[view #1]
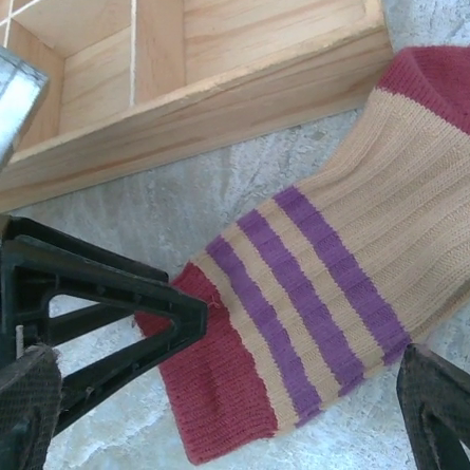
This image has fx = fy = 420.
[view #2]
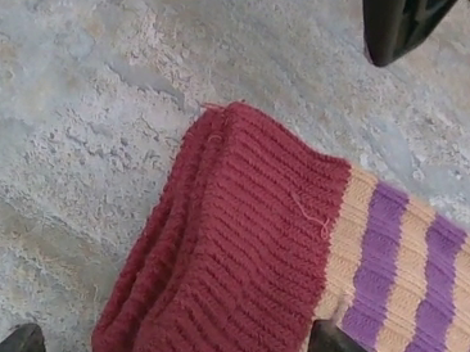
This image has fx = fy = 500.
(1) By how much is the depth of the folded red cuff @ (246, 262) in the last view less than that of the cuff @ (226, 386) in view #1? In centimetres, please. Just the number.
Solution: 6.2
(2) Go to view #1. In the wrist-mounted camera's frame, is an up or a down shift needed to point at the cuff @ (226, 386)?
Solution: down
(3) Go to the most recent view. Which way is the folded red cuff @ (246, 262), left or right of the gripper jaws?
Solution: right
